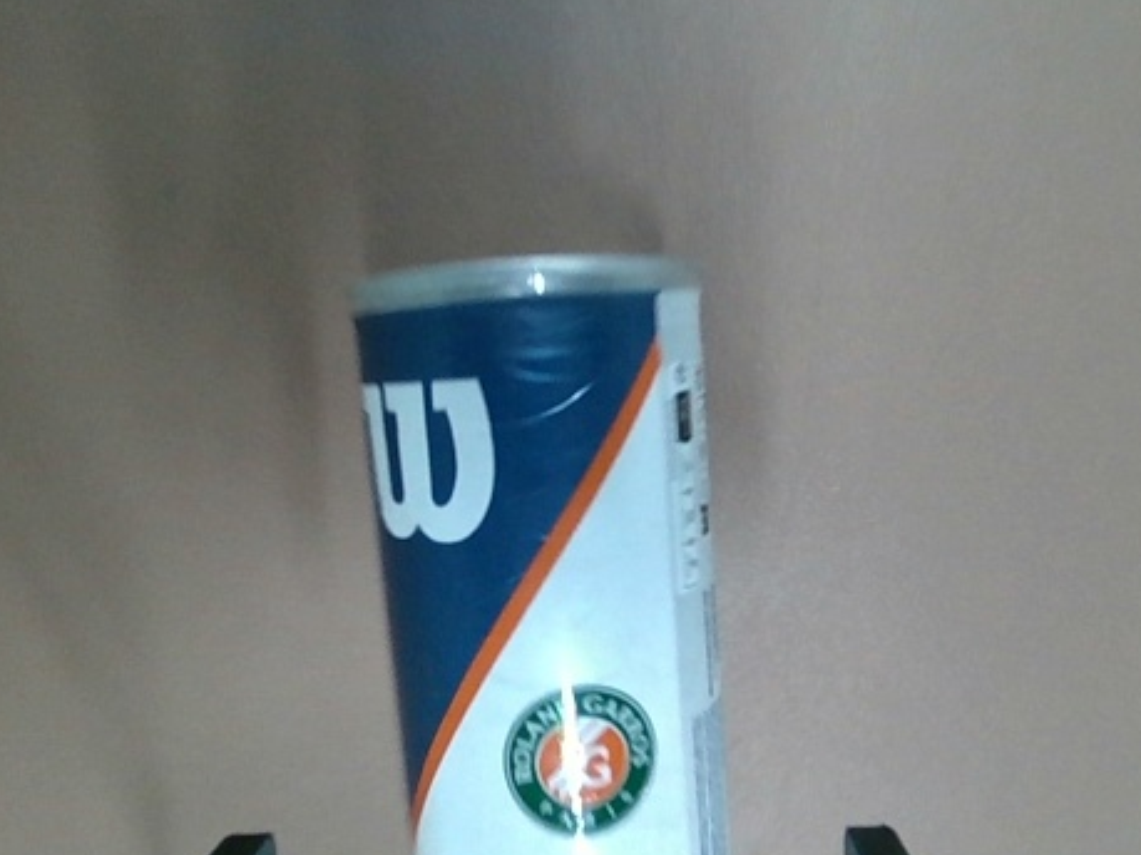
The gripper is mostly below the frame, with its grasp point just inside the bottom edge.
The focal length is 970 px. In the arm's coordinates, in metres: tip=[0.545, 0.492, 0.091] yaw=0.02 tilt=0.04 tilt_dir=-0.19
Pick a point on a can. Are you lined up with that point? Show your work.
Can: at (550, 719)
Going straight down, the gripper lands at: (564, 846)
Offset right in the picture ≈ -0.002 m
Offset up in the picture ≈ 0.023 m
Picture right, in the arm's axes = (cos(yaw), sin(yaw)) = (cos(0.02), sin(0.02)) = (1.000, 0.020)
Picture up, in the arm's axes = (-sin(yaw), cos(yaw)) = (-0.020, 1.000)
Move = offset right * picture right + offset up * picture up = -0.002 * (1.000, 0.020) + 0.023 * (-0.020, 1.000) = (-0.002, 0.023) m
New position = tip + move = (0.545, 0.492) + (-0.002, 0.023) = (0.543, 0.515) m
Distance to move = sqrt((-0.002)^2 + 0.023^2) = 0.023 m
Lined up (within 0.02 m)? 0.023 >= 0.02, so no
